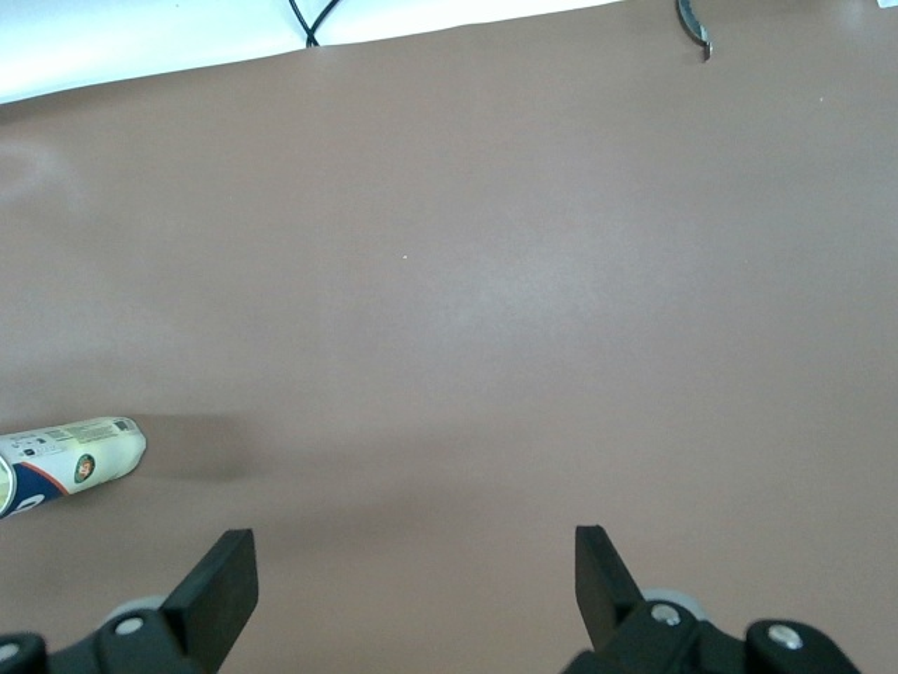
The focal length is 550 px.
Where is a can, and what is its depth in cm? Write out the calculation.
Location: (69, 462)
Edge pixels: (64, 425), (75, 491)
Size in the image = √((75 - 64)² + (491 - 425)²) = 67 px
True size ≈ 6.8 cm
Distance = focal length × true size / size in the image = 550 × 6.8 / 67 = 55.8 cm
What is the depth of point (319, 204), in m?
0.660
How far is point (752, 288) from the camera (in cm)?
65.7
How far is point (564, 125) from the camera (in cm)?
66.1
